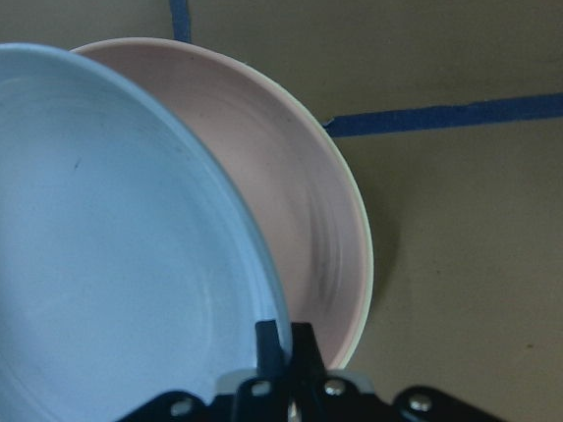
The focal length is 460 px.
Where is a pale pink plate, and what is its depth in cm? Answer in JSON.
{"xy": [286, 167], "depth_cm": 21.4}
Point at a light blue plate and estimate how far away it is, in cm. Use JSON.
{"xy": [105, 277], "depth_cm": 19.0}
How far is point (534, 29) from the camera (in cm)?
18.6
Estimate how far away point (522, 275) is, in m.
0.205
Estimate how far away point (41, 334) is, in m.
0.207
